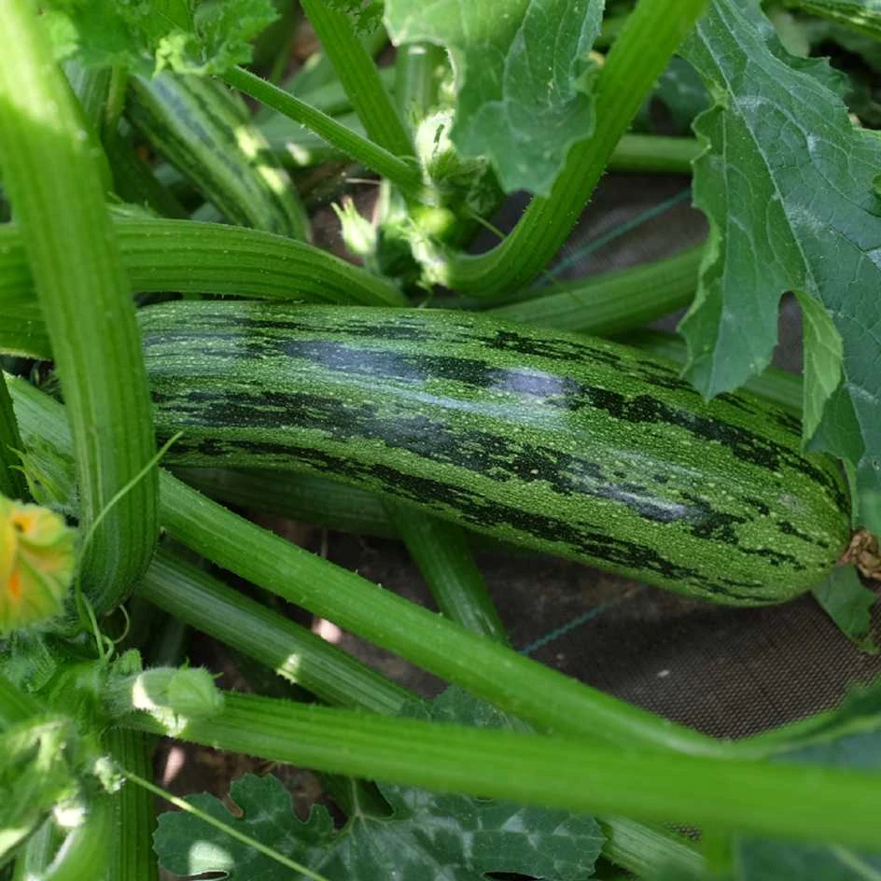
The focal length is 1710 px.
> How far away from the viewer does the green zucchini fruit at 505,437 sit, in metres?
About 0.592 m.
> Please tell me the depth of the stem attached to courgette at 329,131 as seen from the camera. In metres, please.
About 0.592 m.
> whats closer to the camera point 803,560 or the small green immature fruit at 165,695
The small green immature fruit at 165,695.
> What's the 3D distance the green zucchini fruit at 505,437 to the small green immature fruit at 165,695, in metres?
About 0.159 m.
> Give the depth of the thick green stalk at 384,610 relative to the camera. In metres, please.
About 0.516 m.
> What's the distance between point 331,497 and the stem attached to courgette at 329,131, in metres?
About 0.161 m.
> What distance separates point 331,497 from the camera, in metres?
About 0.687 m.
